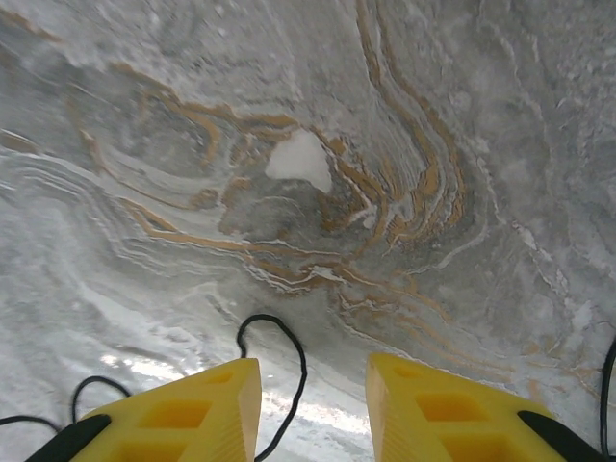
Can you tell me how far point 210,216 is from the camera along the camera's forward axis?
0.401ft

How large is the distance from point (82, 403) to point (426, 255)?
127 mm

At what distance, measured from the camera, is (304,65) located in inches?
4.65

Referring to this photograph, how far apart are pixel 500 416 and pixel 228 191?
0.09m

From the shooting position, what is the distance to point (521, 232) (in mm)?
120

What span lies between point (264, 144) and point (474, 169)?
68 millimetres

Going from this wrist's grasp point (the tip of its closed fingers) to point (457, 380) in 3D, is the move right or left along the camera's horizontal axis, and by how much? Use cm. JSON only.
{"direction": "right", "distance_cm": 2.9}

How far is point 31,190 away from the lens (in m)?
0.12

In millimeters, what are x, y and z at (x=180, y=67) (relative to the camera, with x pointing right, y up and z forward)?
(-41, 52, 119)

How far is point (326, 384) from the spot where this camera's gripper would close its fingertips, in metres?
0.04

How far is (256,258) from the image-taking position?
12.3cm

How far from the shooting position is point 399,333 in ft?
0.41

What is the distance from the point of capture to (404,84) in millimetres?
118

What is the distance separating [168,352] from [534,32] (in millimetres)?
156

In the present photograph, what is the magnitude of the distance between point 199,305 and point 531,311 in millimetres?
109

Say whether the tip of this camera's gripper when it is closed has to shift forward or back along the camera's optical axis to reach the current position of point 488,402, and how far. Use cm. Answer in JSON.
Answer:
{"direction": "back", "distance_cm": 2.7}

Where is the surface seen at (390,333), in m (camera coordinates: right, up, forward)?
(0.027, -0.034, 0.123)

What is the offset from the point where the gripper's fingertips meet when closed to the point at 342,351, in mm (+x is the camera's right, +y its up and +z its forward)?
(10, -4, 31)

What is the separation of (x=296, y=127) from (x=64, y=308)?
0.10 m

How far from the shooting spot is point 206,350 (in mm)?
125

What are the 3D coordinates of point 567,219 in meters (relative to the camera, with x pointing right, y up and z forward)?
(0.083, 0.004, 0.120)

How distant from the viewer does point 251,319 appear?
0.397ft
